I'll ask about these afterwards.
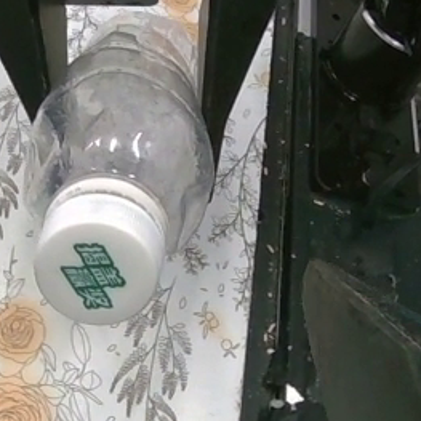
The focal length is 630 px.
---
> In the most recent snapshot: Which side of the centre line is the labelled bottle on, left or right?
left
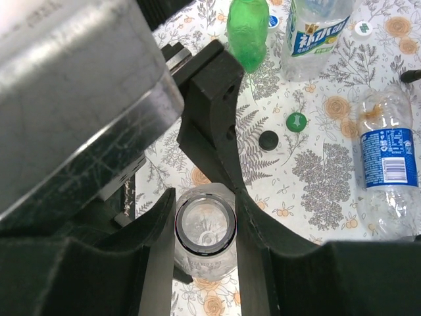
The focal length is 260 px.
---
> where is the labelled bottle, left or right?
right
